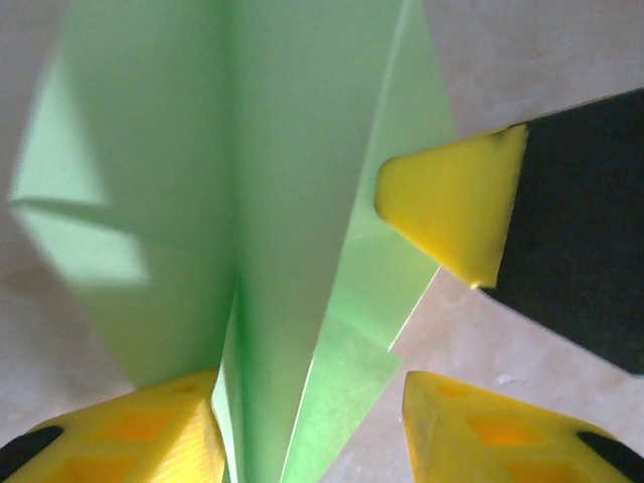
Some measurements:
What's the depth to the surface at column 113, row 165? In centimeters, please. 9 cm
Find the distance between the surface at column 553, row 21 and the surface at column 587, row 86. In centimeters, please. 3 cm
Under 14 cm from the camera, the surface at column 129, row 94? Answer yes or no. yes
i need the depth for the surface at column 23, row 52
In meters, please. 0.08 m
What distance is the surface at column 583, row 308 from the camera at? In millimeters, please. 72 mm
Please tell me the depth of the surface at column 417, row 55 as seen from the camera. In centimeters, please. 12 cm
